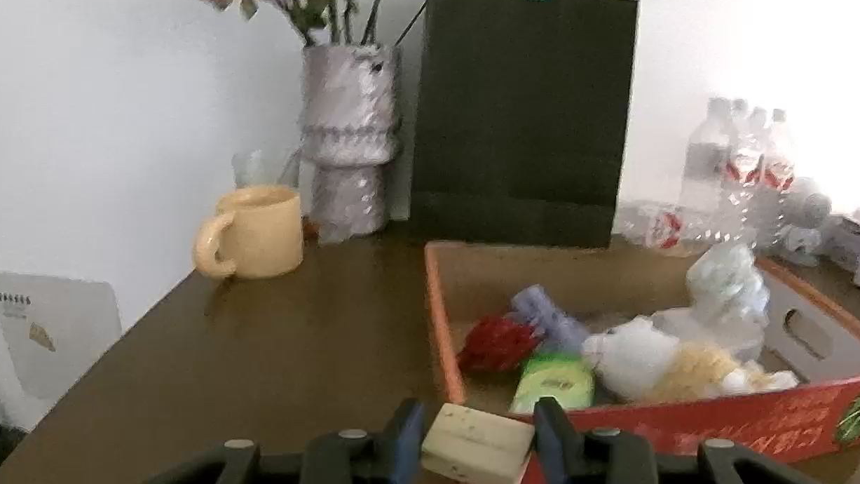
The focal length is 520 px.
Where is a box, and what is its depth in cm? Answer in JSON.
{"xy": [828, 351], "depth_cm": 37.3}
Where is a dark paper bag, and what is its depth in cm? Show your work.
Position in the image: (525, 85)
Opposite edges: (418, 106), (626, 126)
Apparent size = √((626 - 418)² + (126 - 106)²) = 209 px
Physical size ≈ 25.0 cm
Distance from the camera = focal length × physical size / apparent size = 520 × 25.0 / 209 = 62.2 cm
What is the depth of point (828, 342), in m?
0.375
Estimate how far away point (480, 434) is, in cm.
13.9
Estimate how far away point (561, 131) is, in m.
0.604
